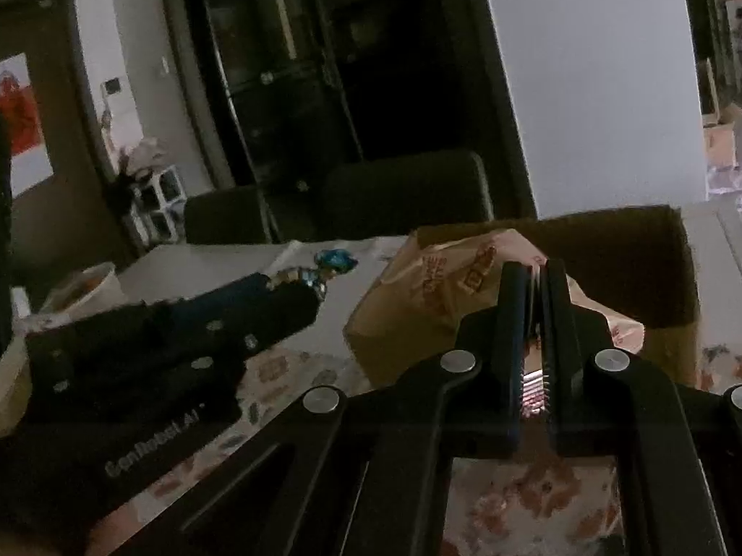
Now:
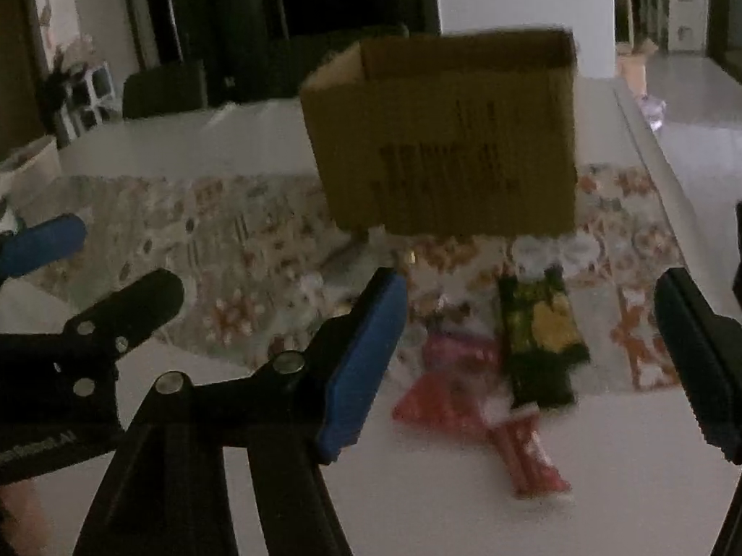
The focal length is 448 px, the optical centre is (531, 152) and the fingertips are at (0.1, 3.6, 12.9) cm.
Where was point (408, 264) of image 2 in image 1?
[500, 510]
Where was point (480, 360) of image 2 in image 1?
out of view
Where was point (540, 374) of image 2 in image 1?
out of view
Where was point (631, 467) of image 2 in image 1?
out of view
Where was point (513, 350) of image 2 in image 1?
out of view
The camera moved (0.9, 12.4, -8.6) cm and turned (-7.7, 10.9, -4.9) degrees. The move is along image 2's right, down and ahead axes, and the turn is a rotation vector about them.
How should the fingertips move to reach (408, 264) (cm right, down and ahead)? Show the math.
In image 1: (500, 510)
Lens distortion: too large to triangulate
Depth ≈ 35.8 cm
Right of the camera ≈ -10.3 cm
Down from the camera ≈ 9.4 cm
Offset = (right, down, depth) − fingertips = (-10.3, 9.4, 35.8) − (0.1, 3.6, 12.9) = (-10.4, 5.8, 22.9) cm
Between the fingers? no
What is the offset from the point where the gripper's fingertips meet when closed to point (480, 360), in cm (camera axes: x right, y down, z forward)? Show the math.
In image 1: out of view, so can't triangulate
Depth ≈ 25.7 cm
Right of the camera ≈ -3.2 cm
Down from the camera ≈ 13.0 cm
Offset = (right, down, depth) − fingertips = (-3.2, 13.0, 25.7) − (0.1, 3.6, 12.9) = (-3.3, 9.4, 12.8) cm
Between the fingers? no
